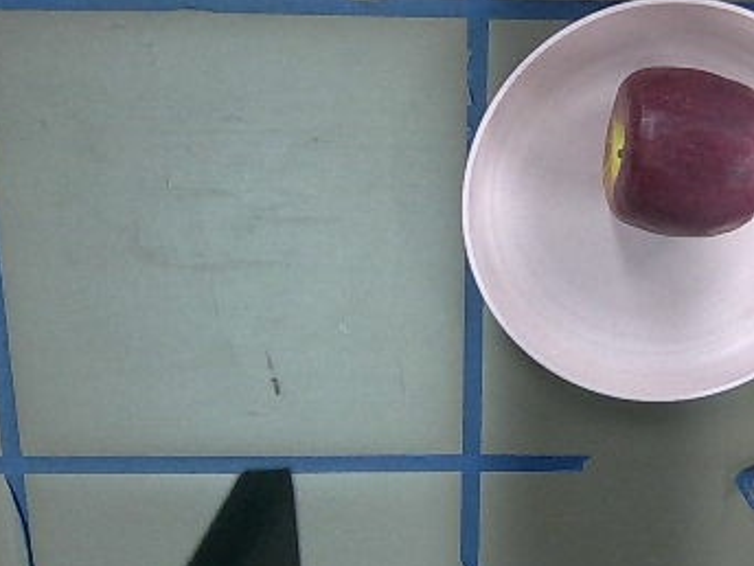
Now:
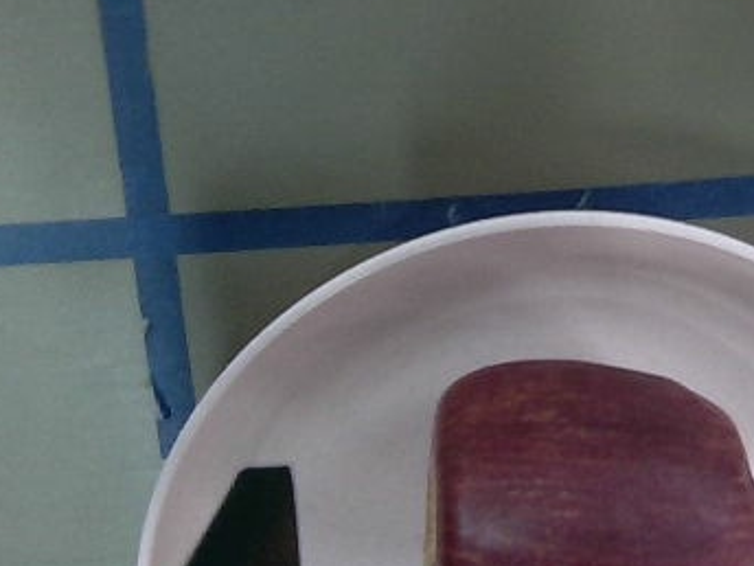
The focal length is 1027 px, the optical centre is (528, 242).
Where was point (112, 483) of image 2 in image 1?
[438, 139]
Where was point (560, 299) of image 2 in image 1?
[675, 54]
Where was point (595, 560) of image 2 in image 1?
[701, 126]
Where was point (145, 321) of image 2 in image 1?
[469, 53]
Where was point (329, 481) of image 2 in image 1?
[550, 144]
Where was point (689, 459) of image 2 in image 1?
[741, 98]
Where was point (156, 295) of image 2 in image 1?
[476, 38]
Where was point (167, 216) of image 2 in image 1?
out of view
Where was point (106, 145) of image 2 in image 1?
out of view
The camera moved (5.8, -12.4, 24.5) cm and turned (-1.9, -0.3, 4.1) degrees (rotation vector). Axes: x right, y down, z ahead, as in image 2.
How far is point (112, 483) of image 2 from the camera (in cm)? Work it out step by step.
Same point in image 1: (438, 139)
Lens distortion: small
With the camera's turn undone = (438, 139) rotated by (1.9, 0.3, -4.1) degrees = (435, 111)
Disparity in y = 111 - 483 = -372 px
Pixels from centre = 111 - 242 = -131 px
Depth = (focal length · move down - pixels from centre · move ahead) / disparity = (1027 · (-12.4) - (-131) · 24.5) / (-372) = (-12734.8 - (-3209.5)) / (-372) = -9525.3 / (-372) = 25.6 cm
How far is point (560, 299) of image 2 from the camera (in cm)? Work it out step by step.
Same point in image 1: (675, 54)
Lens distortion: small
With the camera's turn undone = (675, 54) rotated by (1.9, 0.3, -4.1) degrees = (666, 8)
Disparity in y = 8 - 299 = -291 px
Pixels from centre = 8 - 242 = -234 px
Depth = (focal length · move down - pixels from centre · move ahead) / disparity = (1027 · (-12.4) - (-234) · 24.5) / (-291) = (-12734.8 - (-5733)) / (-291) = -7001.8 / (-291) = 24.1 cm
